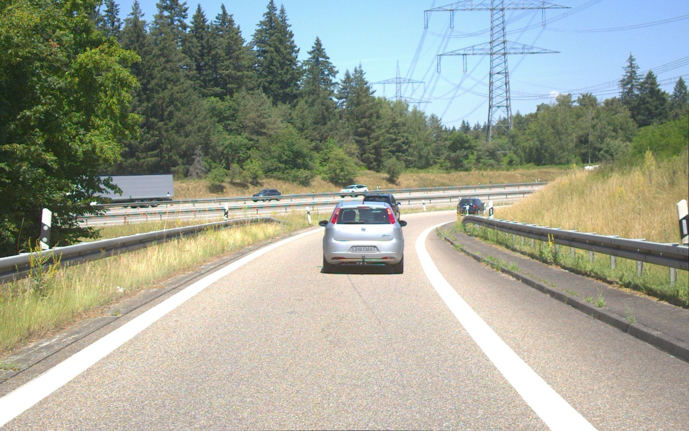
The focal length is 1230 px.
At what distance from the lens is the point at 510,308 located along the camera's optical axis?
17.6m

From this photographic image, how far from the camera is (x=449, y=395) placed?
9.74 metres

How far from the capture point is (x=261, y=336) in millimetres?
13791

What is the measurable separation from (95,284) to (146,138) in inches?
595

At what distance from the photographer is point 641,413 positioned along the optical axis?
8997 mm

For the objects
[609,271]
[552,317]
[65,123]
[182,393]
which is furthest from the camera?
[65,123]

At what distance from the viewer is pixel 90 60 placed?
27.5m

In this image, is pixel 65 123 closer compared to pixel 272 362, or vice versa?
pixel 272 362

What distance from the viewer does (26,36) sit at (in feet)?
67.7

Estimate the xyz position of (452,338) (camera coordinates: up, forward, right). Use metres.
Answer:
(-1.40, 13.67, 1.23)

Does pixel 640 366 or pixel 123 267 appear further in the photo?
pixel 123 267

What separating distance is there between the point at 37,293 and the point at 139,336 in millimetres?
1239

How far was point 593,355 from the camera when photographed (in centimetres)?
1233

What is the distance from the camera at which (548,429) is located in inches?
329

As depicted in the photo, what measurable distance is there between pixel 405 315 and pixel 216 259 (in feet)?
43.5

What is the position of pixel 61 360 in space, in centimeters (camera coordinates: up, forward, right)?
(-139, 1159, -264)

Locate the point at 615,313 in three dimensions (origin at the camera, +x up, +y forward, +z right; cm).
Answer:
(-129, 1558, 346)

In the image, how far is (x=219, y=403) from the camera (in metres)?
9.26

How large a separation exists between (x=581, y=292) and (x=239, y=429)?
37.8ft

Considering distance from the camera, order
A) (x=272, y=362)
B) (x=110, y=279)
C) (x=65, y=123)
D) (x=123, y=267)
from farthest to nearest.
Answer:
(x=65, y=123) > (x=123, y=267) > (x=110, y=279) > (x=272, y=362)

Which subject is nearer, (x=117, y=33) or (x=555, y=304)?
(x=555, y=304)

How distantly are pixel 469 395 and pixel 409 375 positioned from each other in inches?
44.8

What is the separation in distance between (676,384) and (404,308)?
7310mm
